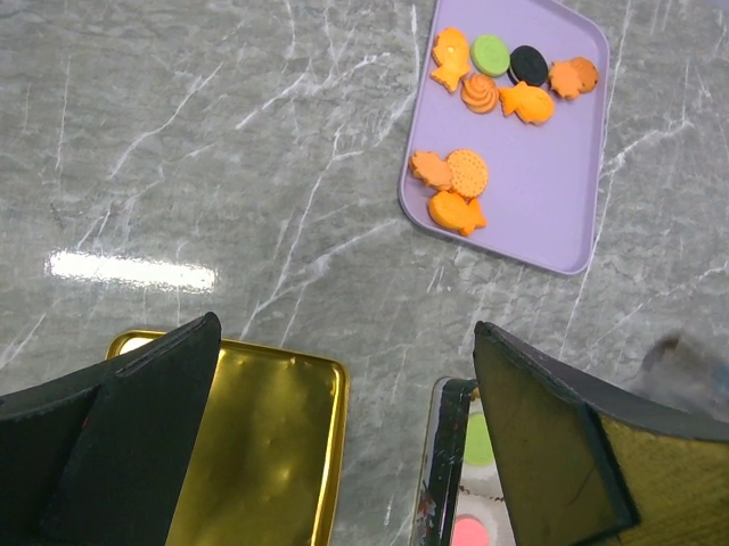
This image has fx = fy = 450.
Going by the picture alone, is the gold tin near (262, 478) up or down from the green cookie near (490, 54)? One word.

down

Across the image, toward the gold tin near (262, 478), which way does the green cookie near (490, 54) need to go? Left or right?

left

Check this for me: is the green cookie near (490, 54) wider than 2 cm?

yes

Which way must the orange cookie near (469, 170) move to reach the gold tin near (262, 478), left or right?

left

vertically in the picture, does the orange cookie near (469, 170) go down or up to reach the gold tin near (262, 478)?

down

